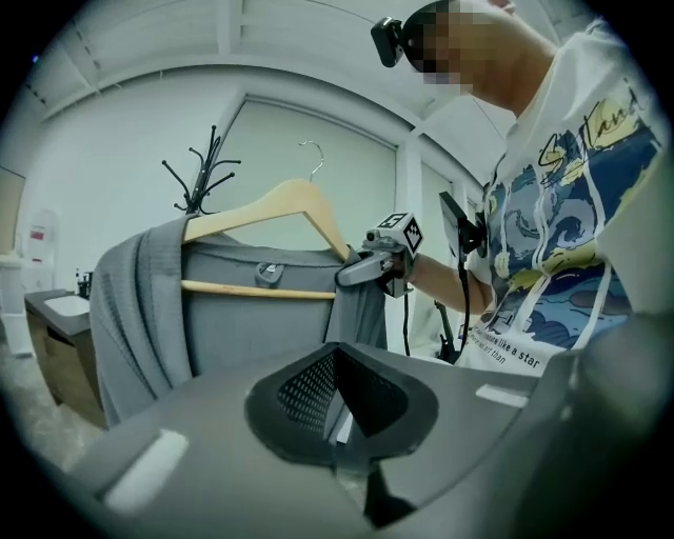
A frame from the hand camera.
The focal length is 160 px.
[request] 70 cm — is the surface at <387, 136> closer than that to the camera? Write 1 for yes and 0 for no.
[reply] 0
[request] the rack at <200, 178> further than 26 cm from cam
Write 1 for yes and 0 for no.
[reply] 1
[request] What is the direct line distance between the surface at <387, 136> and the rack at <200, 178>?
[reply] 160.3 cm
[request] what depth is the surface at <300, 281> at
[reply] 22.8 cm
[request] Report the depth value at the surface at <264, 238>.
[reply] 95.4 cm
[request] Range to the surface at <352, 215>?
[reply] 119.0 cm
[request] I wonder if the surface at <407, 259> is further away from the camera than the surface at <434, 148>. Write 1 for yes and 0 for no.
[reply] 0
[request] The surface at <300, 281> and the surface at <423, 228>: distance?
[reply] 163.8 cm
